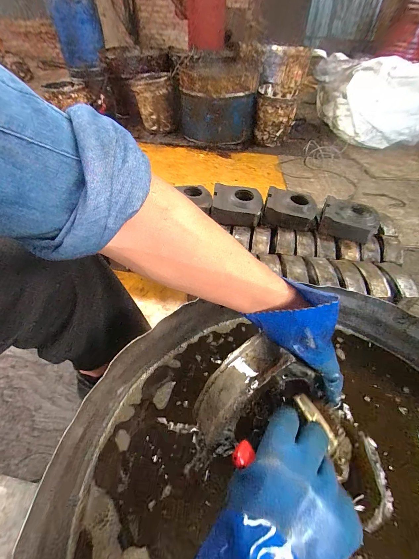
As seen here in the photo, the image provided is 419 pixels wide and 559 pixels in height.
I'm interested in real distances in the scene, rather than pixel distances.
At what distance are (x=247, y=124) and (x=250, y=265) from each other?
7.610 feet

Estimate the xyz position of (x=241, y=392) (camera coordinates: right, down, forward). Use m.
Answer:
(0.038, 0.135, 0.316)

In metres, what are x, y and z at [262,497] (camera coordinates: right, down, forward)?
(0.041, 0.168, 0.204)

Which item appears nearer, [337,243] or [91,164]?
[91,164]

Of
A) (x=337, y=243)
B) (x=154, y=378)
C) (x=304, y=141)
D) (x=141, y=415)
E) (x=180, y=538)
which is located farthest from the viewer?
(x=304, y=141)

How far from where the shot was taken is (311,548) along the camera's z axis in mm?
189

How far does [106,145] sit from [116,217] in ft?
0.173

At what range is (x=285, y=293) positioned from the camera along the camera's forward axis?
30.2 cm

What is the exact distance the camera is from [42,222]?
202mm

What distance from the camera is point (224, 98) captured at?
1.938 meters

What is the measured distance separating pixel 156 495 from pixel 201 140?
2.378m

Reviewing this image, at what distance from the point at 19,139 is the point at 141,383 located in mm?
362

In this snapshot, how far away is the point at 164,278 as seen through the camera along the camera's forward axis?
0.276 metres

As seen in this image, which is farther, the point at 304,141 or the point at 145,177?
the point at 304,141

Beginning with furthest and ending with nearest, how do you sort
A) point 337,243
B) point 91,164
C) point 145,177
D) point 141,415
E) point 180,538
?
point 337,243, point 141,415, point 180,538, point 145,177, point 91,164

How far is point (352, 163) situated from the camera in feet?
6.655

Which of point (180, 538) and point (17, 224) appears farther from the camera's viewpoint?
point (180, 538)

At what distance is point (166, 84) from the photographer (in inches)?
82.71

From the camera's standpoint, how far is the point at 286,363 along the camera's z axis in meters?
0.311

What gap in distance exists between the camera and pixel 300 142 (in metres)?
2.240

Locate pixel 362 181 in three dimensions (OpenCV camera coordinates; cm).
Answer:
(105.8, -67.7, 183.9)

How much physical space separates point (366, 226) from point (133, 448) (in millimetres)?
948

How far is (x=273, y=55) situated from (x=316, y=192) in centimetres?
124.8
